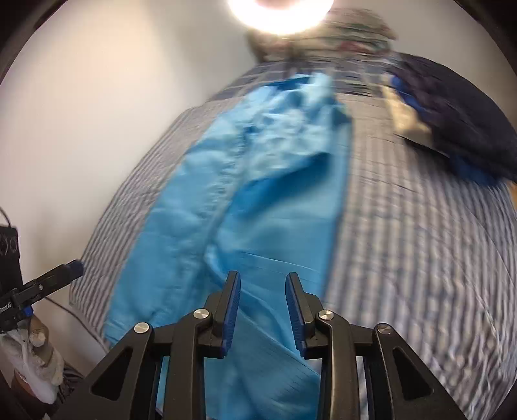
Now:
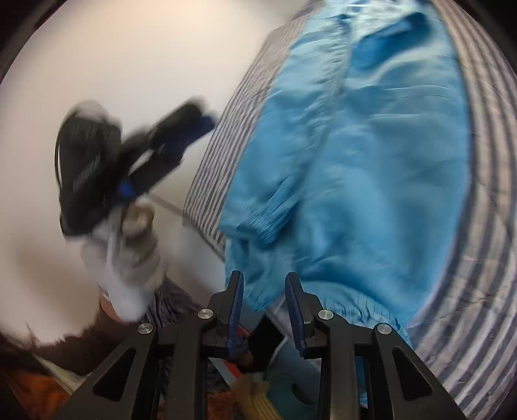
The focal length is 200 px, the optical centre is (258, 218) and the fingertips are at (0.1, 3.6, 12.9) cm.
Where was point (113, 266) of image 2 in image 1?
[28, 364]
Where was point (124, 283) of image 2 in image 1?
[37, 377]
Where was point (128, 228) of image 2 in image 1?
[33, 340]
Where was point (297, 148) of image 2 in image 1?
[168, 284]
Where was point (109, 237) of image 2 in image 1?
[21, 344]
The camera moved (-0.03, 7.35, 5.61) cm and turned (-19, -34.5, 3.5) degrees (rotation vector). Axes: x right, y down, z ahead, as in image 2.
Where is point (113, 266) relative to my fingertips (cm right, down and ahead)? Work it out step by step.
Same point in image 1: (28, 364)
Lens distortion: too large to triangulate
Depth by eye ~ 16.3 cm
Right of the camera ~ -15.0 cm
Down from the camera ~ 5.0 cm
Offset = (right, down, depth) - fingertips = (-15.0, 5.0, 16.3) - (0.1, 3.6, 12.9) = (-15.1, 1.4, 3.4) cm
If I closed now, would that point be between the fingertips? no
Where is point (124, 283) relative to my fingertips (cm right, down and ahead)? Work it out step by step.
Same point in image 1: (37, 377)
Lens distortion: too large to triangulate
Depth by eye ~ 17.3 cm
Right of the camera ~ -14.6 cm
Down from the camera ~ 7.1 cm
Offset = (right, down, depth) - fingertips = (-14.6, 7.1, 17.3) - (0.1, 3.6, 12.9) = (-14.7, 3.5, 4.4) cm
If I closed now, would that point be between the fingertips? no
